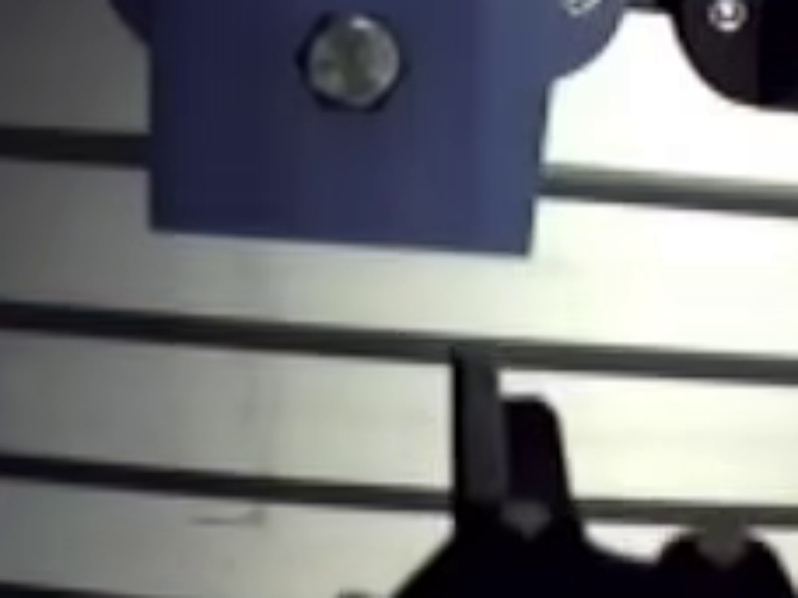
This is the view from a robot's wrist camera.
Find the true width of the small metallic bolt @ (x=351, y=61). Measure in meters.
0.018 m

